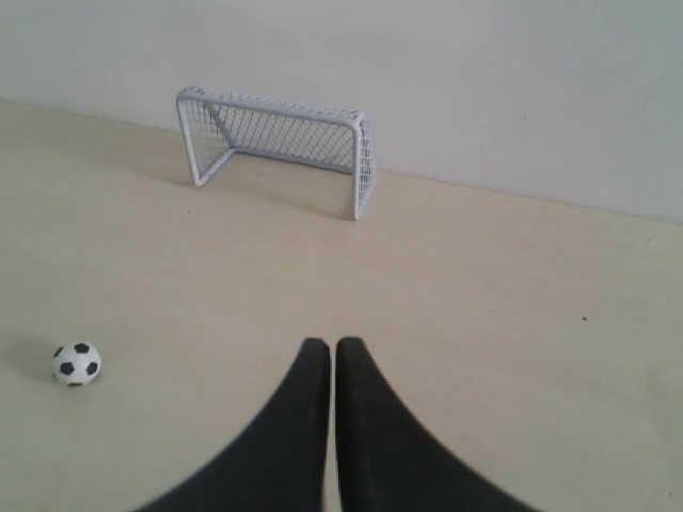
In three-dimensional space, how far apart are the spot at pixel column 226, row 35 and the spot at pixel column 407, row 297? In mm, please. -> 349 millimetres.
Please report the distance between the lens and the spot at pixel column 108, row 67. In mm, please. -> 667 millimetres.
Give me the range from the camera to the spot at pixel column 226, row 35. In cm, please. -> 58.6 centimetres.
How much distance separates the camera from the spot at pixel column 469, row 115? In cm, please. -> 56.1 centimetres.
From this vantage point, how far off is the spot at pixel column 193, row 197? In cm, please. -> 60.4 centimetres.
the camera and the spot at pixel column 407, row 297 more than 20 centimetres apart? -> Yep.
